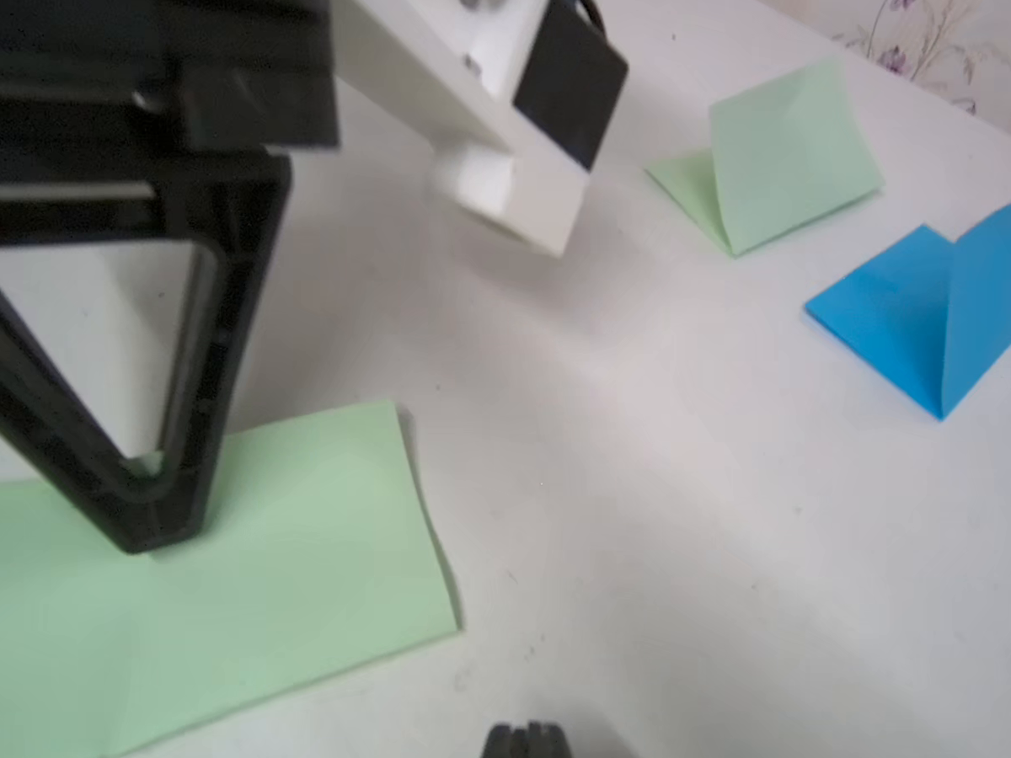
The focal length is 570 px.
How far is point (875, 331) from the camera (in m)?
0.218
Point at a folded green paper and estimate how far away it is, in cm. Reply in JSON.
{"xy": [778, 166], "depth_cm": 24.7}
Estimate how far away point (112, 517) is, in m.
0.111
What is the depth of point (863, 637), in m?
0.143
